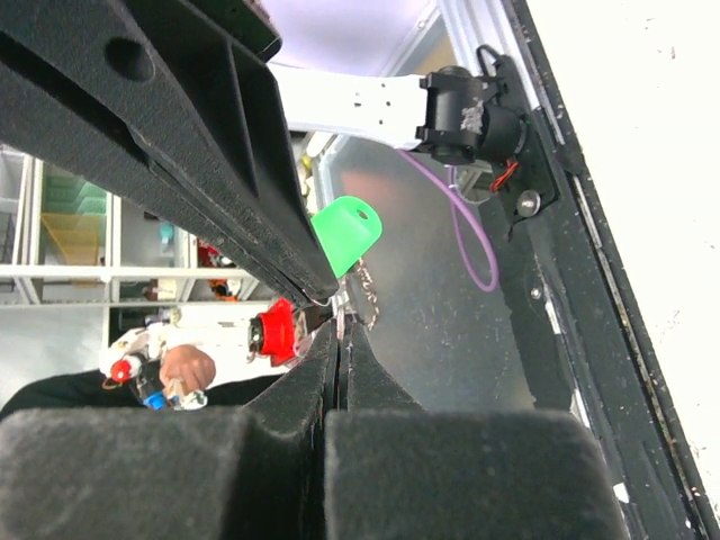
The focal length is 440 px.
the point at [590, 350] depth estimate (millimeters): 438
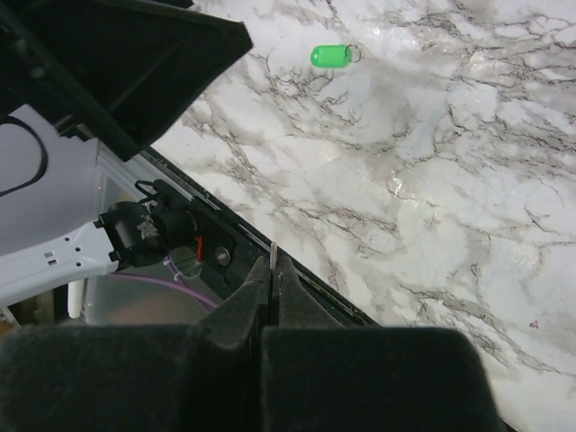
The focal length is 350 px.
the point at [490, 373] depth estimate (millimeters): 31
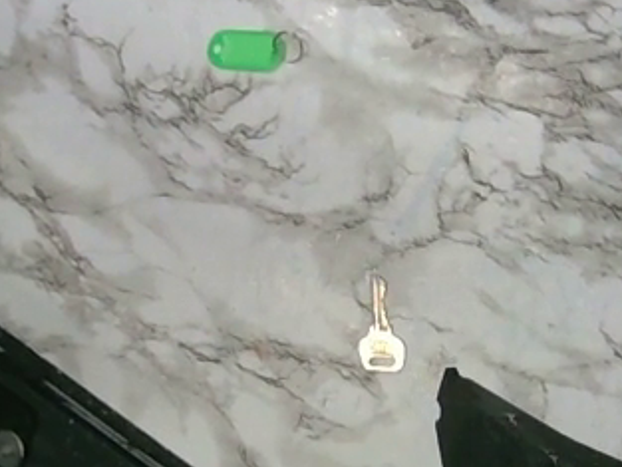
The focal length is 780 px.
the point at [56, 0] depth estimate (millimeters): 510
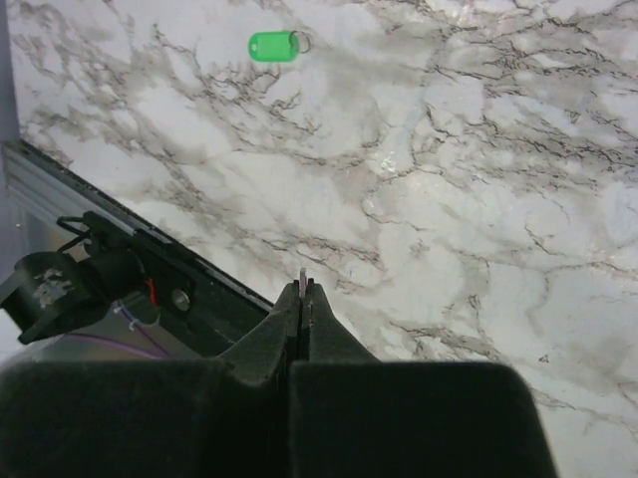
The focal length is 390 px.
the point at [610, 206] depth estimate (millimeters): 252
